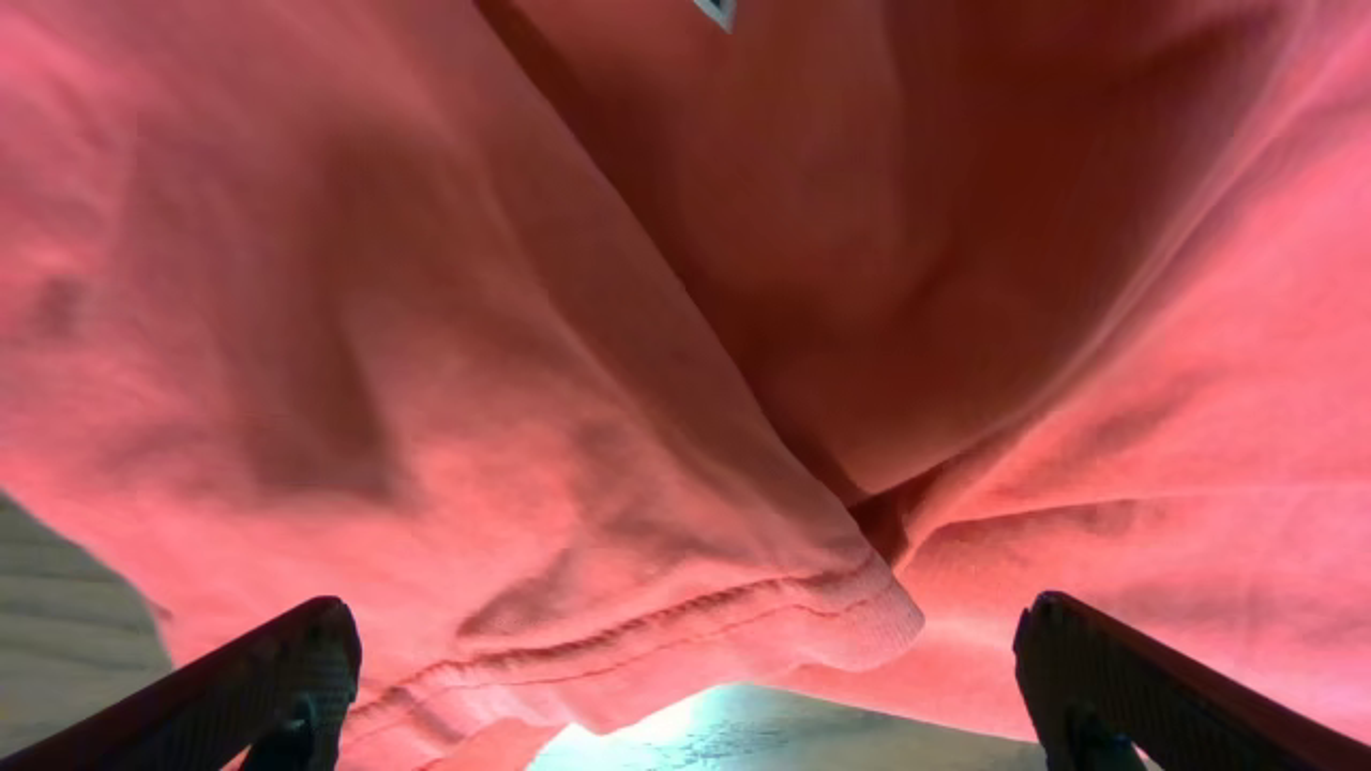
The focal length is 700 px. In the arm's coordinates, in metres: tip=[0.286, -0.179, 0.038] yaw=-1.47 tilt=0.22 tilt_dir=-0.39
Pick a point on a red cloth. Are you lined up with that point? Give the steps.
Red cloth: pixel (431, 243)
Where the gripper would land: (666, 517)
Gap right in the image ~ -0.036 m
Gap up in the image ~ 0.051 m
Image right, in the arm's axes = (cos(yaw), sin(yaw)) = (cos(-1.47), sin(-1.47)) = (0.101, -0.995)
Image up, in the arm's axes = (-sin(yaw), cos(yaw)) = (0.995, 0.101)
Move = gap right * image right + gap up * image up = -0.036 * (0.101, -0.995) + 0.051 * (0.995, 0.101) = (0.047, 0.041) m
Target = tip + move = (0.286, -0.179) + (0.047, 0.041) = (0.333, -0.138) m
Length of the move = sqrt(0.047**2 + 0.041**2) = 0.062 m
Lined up (within 0.02 m)? 0.062 >= 0.02, so no
